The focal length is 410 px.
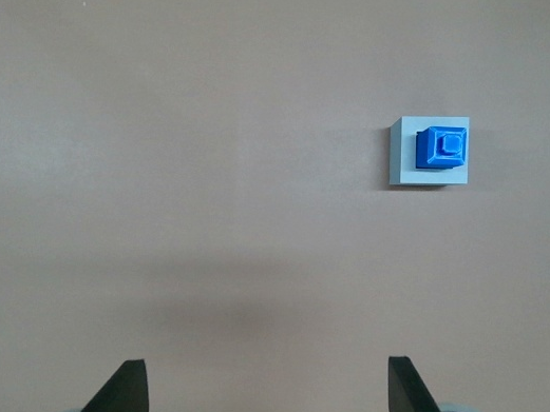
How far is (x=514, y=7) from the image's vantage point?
59.8 cm

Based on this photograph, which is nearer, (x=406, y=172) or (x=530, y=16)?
(x=406, y=172)

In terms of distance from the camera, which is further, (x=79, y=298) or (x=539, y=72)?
(x=79, y=298)

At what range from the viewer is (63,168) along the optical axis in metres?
0.66

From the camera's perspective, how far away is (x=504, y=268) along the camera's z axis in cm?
60.7

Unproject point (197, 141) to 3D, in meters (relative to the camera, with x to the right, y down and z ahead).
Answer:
(-0.119, -0.100, 0.645)

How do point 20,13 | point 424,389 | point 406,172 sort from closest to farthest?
point 424,389 → point 406,172 → point 20,13

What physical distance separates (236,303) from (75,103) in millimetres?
407

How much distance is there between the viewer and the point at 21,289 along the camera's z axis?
2.213 ft

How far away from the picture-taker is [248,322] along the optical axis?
25.32 inches

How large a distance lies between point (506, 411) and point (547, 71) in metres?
0.53

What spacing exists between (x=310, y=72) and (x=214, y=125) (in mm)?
170

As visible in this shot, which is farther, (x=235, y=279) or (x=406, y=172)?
(x=235, y=279)

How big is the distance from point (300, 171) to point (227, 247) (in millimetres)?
165

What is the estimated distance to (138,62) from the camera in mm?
650

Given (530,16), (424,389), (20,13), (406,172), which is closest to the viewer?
(424,389)

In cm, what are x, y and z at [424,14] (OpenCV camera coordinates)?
(22.8, -29.3, 61.0)

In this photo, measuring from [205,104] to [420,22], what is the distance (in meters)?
0.35

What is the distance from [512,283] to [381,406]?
28.2 centimetres

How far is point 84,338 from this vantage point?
667 mm

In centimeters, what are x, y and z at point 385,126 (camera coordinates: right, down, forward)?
(17.1, -12.2, 61.9)

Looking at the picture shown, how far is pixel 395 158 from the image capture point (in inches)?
23.17

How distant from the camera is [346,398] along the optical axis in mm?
632
